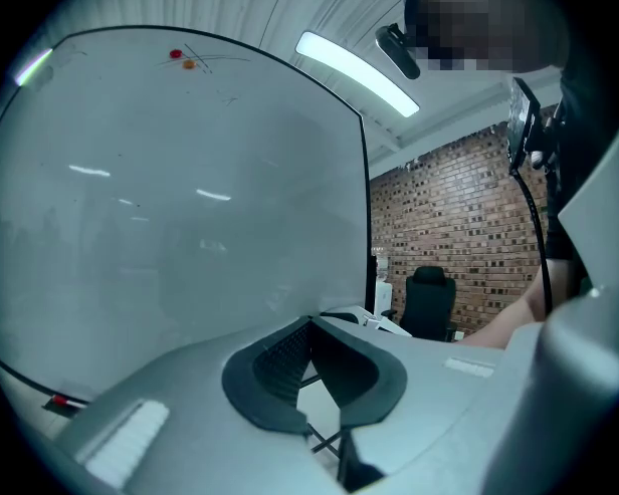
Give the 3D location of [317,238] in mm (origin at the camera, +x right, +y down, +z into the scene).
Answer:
(16, -20, 330)

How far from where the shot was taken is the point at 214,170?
209mm

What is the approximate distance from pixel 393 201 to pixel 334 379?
7.557 ft

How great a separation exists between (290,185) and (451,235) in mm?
1776

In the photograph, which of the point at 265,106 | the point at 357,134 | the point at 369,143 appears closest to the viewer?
the point at 265,106

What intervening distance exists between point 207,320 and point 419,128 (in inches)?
106.28

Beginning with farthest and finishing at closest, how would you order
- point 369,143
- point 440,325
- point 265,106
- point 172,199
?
point 369,143
point 440,325
point 265,106
point 172,199

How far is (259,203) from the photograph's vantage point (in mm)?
256

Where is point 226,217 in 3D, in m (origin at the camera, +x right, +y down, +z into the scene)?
(-0.132, -0.048, 0.223)

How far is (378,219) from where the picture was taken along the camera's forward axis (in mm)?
2159

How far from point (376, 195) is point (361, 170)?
2.060 m

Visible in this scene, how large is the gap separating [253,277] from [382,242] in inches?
84.84

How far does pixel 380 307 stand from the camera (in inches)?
64.21

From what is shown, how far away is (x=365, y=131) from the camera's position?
1595 millimetres

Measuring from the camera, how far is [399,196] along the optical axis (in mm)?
1834

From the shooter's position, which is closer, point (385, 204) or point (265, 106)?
point (265, 106)

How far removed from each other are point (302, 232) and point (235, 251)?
0.447ft

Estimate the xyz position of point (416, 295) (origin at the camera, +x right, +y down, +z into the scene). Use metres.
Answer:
(1.111, 0.507, 1.352)

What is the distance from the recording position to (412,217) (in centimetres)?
165.9

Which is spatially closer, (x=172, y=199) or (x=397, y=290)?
(x=172, y=199)

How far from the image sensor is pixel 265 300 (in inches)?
10.14

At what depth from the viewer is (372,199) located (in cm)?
228.7

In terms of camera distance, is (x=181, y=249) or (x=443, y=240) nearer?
(x=181, y=249)
